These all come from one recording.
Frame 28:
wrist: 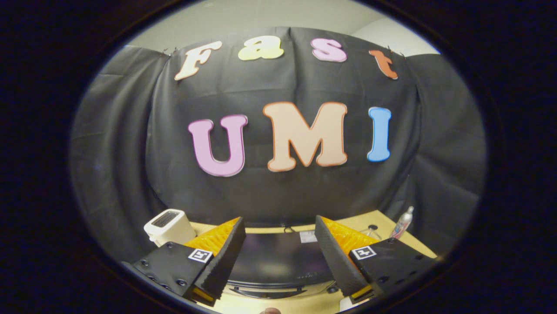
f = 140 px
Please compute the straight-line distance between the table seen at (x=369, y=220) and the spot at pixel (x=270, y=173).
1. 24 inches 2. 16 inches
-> 1.
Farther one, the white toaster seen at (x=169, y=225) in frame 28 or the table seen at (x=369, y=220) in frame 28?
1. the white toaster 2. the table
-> 2.
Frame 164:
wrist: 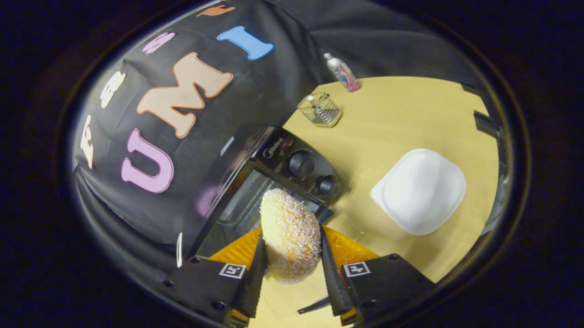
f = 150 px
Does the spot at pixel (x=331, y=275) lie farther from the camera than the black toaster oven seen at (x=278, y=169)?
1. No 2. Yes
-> 1.
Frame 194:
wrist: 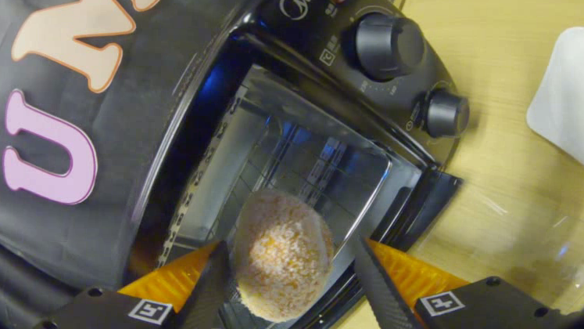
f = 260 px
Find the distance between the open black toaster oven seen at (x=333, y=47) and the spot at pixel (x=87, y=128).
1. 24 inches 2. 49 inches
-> 1.
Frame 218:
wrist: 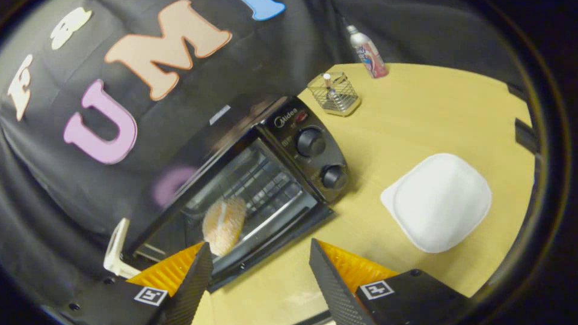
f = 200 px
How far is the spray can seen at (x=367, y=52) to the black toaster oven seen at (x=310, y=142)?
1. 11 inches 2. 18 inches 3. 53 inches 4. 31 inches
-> 2.
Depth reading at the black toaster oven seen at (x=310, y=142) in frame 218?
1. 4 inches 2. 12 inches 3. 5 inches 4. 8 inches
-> 4.
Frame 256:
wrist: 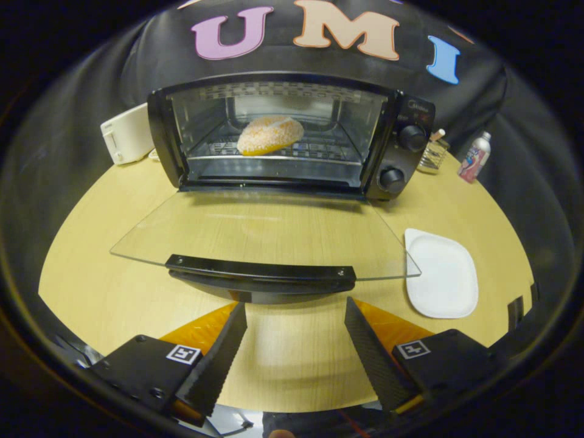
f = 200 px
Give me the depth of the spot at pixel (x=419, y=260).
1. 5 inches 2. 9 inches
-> 2.
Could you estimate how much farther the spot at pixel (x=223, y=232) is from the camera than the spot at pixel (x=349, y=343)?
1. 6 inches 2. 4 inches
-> 2.
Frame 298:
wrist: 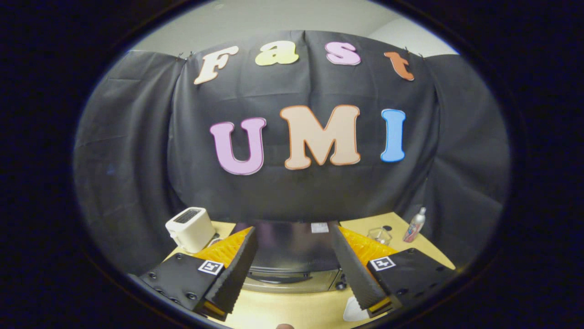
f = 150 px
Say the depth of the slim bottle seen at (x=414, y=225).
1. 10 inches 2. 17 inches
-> 2.
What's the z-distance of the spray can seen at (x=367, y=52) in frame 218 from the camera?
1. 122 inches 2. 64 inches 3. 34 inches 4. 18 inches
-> 4.
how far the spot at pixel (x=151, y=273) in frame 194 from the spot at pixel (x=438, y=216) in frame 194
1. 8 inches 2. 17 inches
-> 1.
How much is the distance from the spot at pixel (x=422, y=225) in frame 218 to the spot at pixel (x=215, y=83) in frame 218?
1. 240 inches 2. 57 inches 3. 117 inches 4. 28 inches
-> 4.
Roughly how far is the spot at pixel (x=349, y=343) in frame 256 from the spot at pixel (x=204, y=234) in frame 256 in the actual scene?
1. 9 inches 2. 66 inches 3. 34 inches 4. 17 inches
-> 1.
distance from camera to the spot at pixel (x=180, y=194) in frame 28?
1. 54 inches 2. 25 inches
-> 2.
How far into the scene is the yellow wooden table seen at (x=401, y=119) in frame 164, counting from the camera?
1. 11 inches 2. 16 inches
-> 1.
